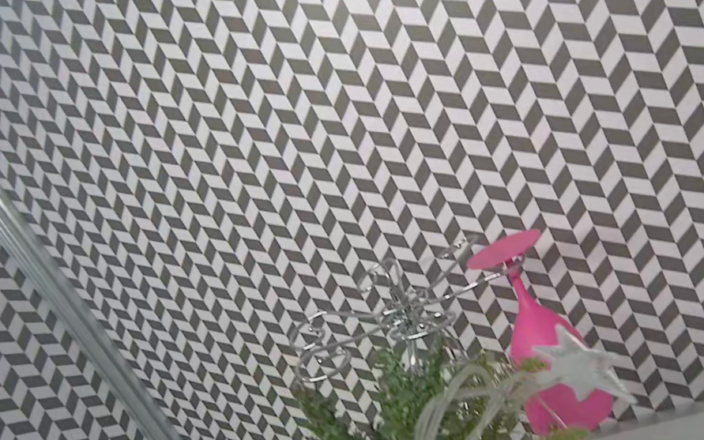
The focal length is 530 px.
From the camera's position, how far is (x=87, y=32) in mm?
690

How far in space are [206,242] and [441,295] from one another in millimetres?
343

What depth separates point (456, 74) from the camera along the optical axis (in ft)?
1.89

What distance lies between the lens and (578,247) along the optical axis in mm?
624

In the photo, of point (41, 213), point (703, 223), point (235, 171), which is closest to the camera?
point (703, 223)

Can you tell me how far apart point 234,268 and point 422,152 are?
330 millimetres

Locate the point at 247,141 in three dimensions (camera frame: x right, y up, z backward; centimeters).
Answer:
(-13.4, 9.7, -69.0)

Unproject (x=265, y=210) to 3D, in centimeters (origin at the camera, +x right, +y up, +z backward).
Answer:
(-11.6, 1.3, -72.8)

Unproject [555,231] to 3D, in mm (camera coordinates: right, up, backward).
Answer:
(240, -11, -622)

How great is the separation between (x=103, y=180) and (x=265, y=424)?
44.0cm

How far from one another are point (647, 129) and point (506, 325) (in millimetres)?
280

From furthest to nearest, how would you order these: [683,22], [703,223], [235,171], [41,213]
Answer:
[41,213]
[235,171]
[703,223]
[683,22]

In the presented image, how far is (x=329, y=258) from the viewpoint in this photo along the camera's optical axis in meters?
0.73

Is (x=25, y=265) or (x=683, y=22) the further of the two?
(x=25, y=265)

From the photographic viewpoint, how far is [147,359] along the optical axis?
91.9cm

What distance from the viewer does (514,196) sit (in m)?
0.62

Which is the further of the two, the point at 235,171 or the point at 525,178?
the point at 235,171

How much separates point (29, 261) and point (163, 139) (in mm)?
353

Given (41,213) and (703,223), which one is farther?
(41,213)

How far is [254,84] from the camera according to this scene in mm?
653

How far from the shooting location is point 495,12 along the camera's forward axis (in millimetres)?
536

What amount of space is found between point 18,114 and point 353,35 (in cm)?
53.0

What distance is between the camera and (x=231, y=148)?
702 millimetres
